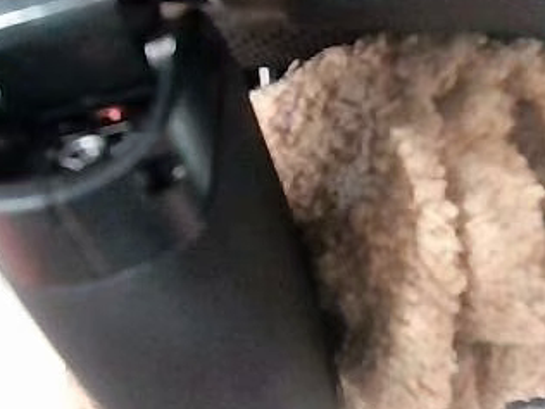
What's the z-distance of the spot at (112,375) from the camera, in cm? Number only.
7.1

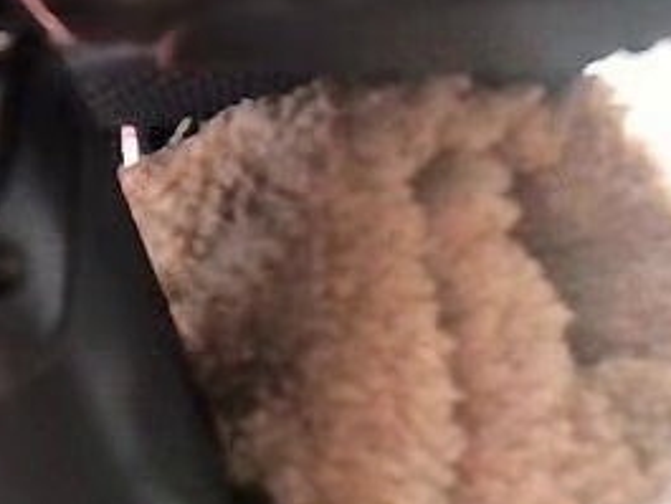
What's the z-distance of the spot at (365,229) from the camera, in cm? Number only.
7.5

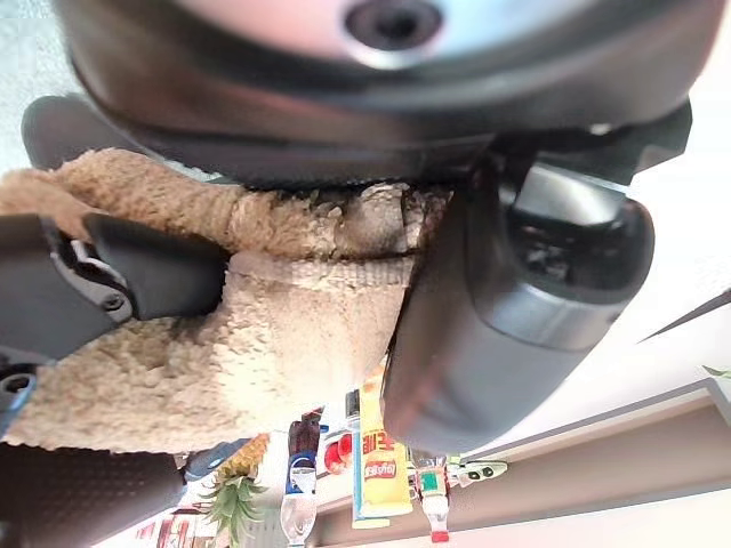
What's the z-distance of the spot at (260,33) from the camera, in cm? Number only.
4.5

